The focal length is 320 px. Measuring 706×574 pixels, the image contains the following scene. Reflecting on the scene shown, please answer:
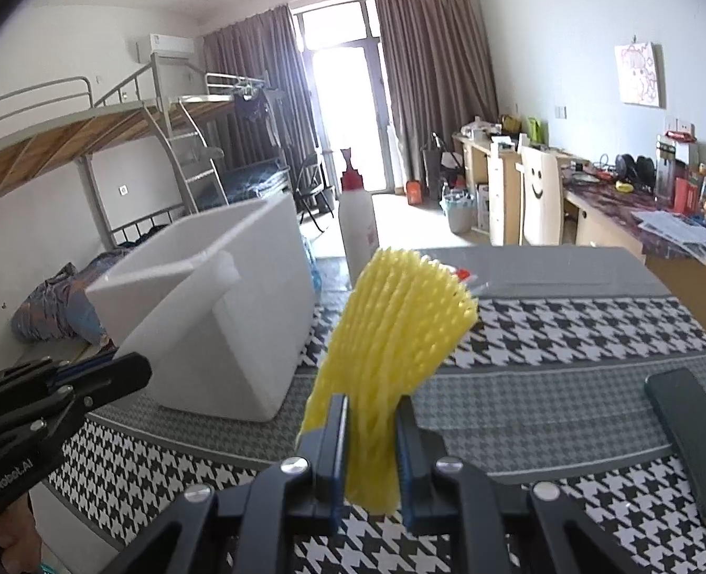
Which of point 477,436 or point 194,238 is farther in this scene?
point 194,238

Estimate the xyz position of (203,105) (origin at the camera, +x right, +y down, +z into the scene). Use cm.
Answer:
(-124.7, -153.4, 215.8)

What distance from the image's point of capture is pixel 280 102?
10.411ft

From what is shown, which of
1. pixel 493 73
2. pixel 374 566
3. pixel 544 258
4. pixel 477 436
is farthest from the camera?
pixel 493 73

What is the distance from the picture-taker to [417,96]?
3.083m

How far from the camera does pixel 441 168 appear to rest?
116.16 inches

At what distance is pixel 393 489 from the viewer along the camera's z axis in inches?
3.75

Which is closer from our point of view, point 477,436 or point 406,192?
point 477,436

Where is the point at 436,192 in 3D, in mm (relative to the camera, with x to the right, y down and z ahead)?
(853, -999, 3175)

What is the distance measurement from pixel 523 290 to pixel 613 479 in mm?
270

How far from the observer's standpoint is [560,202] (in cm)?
82.7

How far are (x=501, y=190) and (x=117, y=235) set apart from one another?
2860 mm

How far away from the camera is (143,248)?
299mm

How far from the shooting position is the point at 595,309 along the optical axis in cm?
31.5

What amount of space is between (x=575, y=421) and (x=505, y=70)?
3.378 metres

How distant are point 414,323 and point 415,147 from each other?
3.640 meters

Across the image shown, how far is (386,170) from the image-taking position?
12.224 ft
